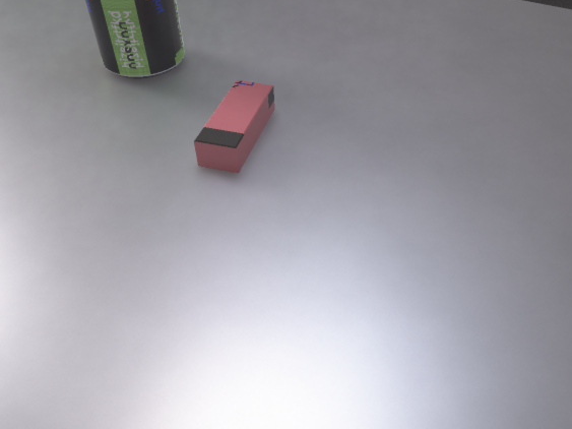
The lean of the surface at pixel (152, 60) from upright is 0°.
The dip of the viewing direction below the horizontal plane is 45°.
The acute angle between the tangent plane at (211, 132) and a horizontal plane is 0°.
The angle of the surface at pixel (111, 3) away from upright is 0°.
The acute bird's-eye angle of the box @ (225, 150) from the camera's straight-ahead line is 19°.
